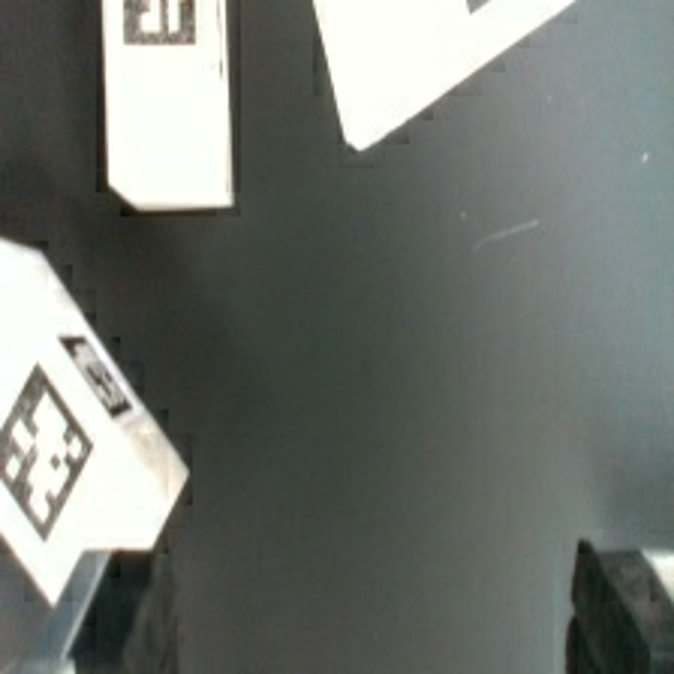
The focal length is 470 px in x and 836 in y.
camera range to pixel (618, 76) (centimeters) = 18.0
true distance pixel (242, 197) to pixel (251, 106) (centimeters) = 1.8
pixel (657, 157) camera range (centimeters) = 18.3
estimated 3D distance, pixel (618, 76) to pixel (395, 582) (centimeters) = 13.6
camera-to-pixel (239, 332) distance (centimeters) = 16.3
